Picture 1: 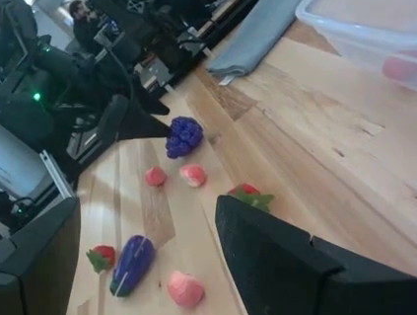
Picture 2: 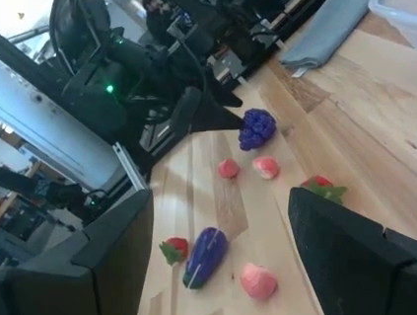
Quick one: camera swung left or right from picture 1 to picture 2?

Left

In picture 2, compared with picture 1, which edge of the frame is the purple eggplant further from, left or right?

Left

